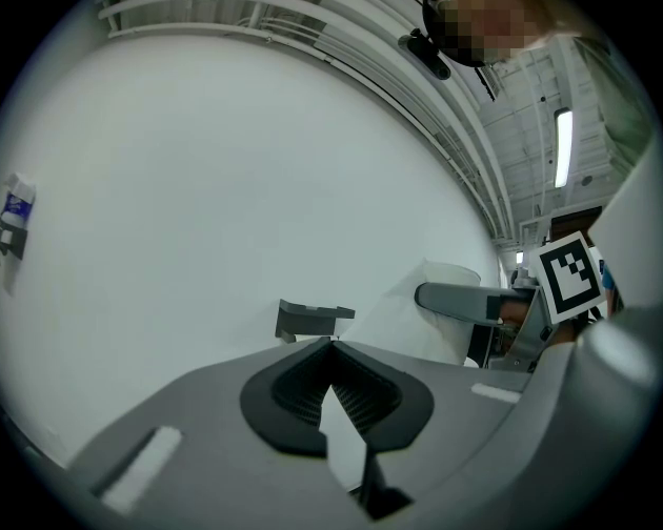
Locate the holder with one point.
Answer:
(312, 317)

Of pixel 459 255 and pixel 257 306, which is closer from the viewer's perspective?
pixel 257 306

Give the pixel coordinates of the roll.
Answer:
(450, 337)

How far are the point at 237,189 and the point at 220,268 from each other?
8.30 inches

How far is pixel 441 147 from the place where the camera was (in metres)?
1.072

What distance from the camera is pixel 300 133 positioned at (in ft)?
1.560

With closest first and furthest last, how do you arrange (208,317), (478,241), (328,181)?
(208,317), (328,181), (478,241)

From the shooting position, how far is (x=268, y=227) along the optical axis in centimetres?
38.8

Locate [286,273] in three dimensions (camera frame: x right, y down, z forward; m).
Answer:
(-0.114, 0.023, 0.395)

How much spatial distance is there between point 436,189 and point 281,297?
3.734ft

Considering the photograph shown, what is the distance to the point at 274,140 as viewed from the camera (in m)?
0.425

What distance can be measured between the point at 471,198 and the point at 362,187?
5.796 feet

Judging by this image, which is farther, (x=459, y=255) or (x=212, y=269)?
(x=459, y=255)

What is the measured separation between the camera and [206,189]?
320mm

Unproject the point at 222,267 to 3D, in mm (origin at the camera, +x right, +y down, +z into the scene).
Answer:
(-251, 7, 324)

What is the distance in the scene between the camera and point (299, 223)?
430 mm

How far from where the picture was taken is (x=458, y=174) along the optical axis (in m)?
1.246

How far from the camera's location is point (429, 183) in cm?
86.6

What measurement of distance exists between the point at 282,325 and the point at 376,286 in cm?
32.6
